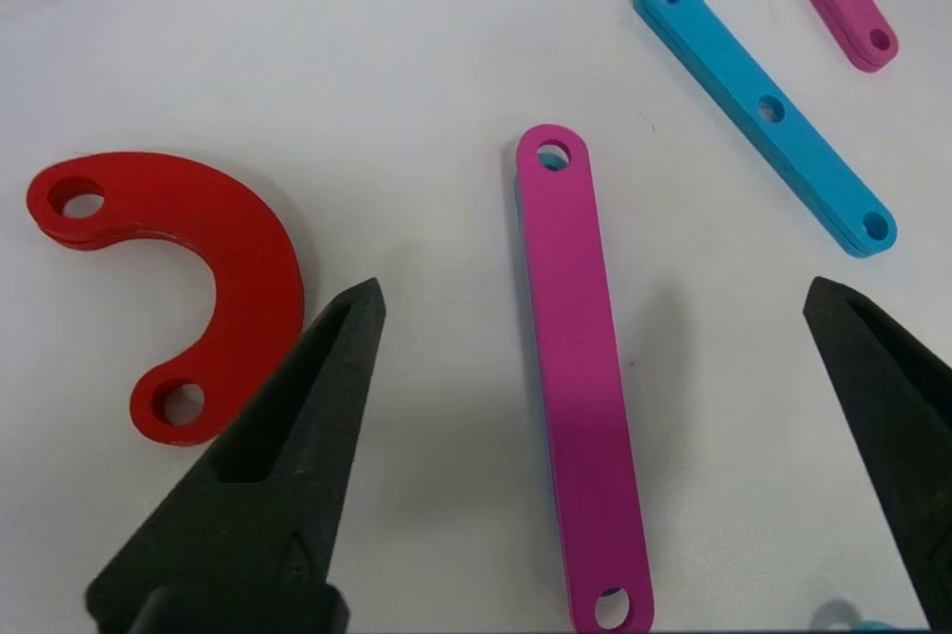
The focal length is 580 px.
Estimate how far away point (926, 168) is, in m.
0.204
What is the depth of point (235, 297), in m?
0.132
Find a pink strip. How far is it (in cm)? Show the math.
Pixel: (577, 378)
Opposite edges: (540, 385), (621, 374)
Size in the image = √((621 − 540)² + (385 − 374)²) = 82 px
True size ≈ 2.1 cm
Distance = focal length × true size ÷ size in the image = 580 × 2.1 ÷ 82 = 14.9 cm
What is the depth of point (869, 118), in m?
0.203
